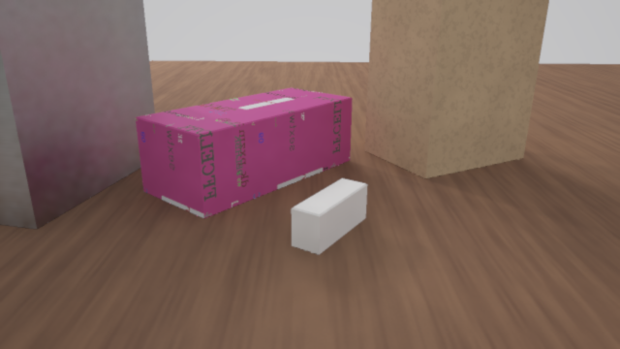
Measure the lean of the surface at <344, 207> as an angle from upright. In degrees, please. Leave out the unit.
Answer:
0
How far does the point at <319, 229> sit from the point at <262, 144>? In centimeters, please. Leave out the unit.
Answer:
9.1
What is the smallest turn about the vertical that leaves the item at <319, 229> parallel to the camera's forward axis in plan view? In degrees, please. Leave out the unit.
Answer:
33
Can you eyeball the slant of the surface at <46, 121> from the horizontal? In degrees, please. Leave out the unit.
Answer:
90
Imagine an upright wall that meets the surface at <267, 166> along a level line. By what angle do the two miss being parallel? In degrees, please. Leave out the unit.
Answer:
0
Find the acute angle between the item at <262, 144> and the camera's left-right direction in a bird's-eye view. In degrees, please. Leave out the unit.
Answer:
50
